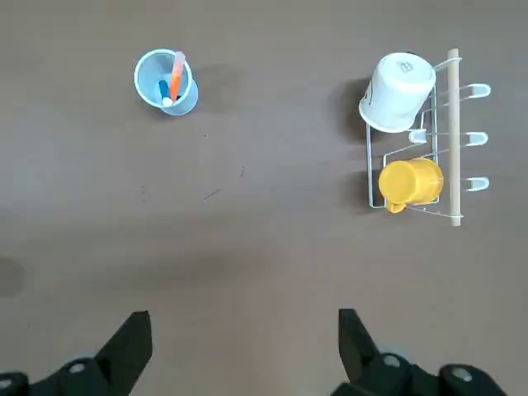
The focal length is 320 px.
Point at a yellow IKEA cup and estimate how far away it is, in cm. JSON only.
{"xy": [407, 181], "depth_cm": 46.8}
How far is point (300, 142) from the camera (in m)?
0.613
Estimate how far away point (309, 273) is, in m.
0.639
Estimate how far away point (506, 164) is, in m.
0.627
